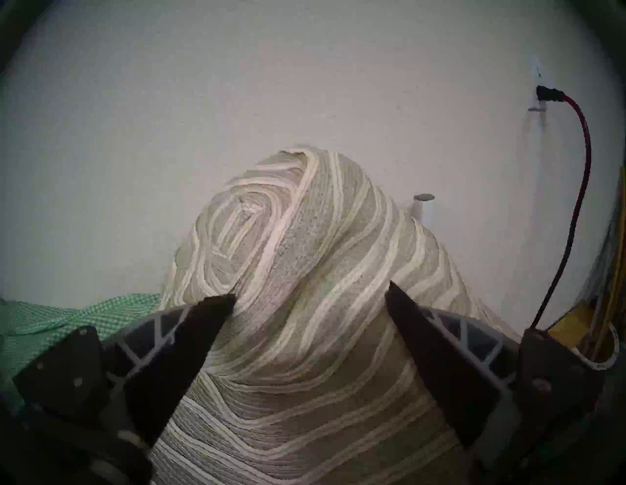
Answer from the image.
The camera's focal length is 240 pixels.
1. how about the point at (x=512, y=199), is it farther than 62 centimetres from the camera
no
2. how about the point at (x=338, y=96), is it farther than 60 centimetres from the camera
no
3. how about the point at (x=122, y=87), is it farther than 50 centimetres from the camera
no
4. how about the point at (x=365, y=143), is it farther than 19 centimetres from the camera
yes
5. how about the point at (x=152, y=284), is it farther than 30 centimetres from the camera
yes
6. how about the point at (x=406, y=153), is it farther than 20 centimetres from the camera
yes
